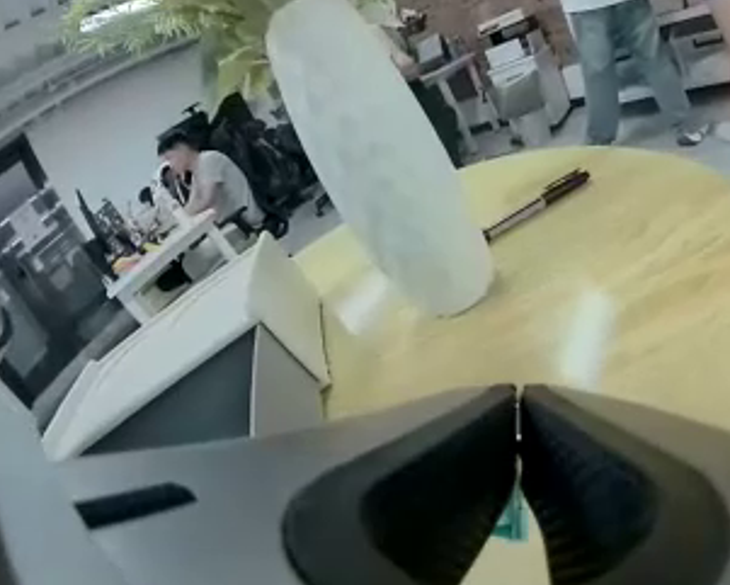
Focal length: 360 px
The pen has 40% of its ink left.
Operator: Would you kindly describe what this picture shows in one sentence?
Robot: A gripper is held near a rounded tabletop with a few objects on it, in an office where someone sits at a desk in the background.
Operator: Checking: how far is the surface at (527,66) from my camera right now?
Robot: 201.7 cm
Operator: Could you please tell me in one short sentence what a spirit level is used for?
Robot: A spirit level is used to check whether a surface is perfectly horizontal or vertical.
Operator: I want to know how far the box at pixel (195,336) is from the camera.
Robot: 27.5 cm
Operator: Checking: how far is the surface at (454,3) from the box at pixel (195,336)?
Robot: 345.2 cm
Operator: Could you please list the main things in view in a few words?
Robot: Table, pen, pale rounded object, plant, people, gripper
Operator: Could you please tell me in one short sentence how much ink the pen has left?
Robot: The pen has 40% of its ink left.
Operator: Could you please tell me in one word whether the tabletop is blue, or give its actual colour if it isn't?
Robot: Yellow
